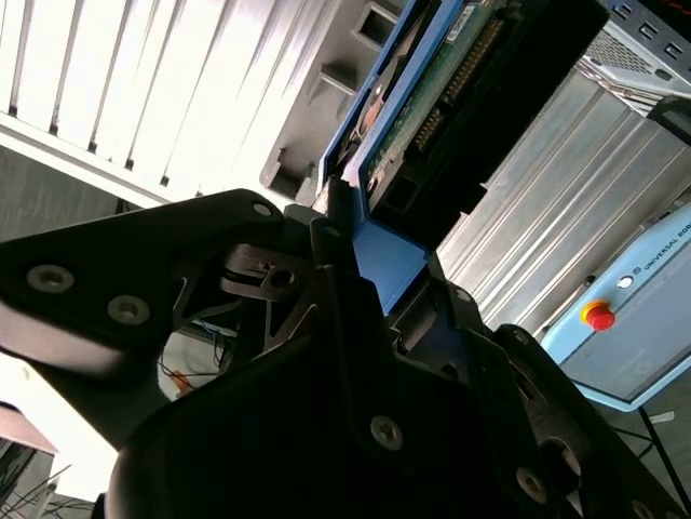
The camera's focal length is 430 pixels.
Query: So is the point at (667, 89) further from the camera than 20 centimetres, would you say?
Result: yes
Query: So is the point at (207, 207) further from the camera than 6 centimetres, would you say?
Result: yes
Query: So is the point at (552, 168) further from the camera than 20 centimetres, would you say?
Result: yes
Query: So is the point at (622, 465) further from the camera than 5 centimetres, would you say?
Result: yes
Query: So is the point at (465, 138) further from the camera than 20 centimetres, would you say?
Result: no
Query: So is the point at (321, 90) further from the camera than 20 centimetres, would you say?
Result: yes
